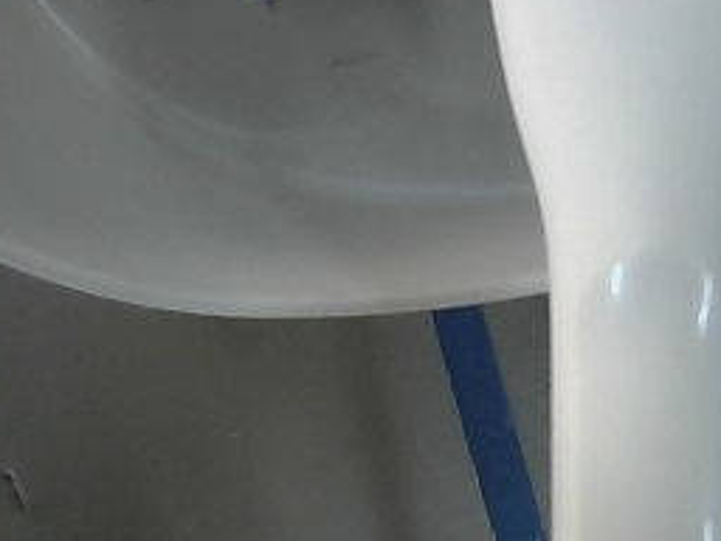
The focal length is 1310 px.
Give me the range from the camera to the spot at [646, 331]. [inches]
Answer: about 5.5 inches
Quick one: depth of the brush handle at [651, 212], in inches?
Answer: about 5.6 inches
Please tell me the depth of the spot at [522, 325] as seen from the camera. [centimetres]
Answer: about 23.3 centimetres
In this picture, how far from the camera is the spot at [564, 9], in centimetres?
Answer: about 14.6 centimetres
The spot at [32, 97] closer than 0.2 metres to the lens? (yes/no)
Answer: no
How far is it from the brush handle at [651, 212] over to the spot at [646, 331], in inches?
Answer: about 0.5 inches
